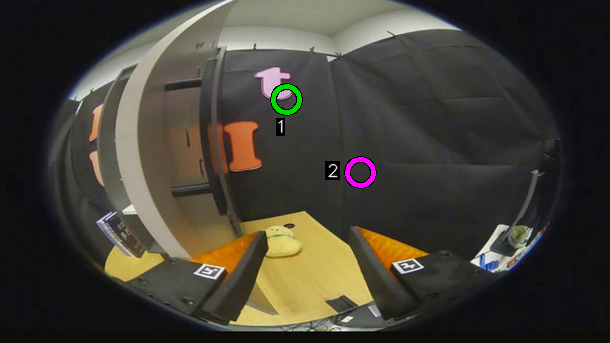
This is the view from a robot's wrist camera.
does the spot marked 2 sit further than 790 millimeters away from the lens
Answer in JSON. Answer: {"value": true}
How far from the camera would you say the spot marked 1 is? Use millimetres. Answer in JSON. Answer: {"value_mm": 1027}
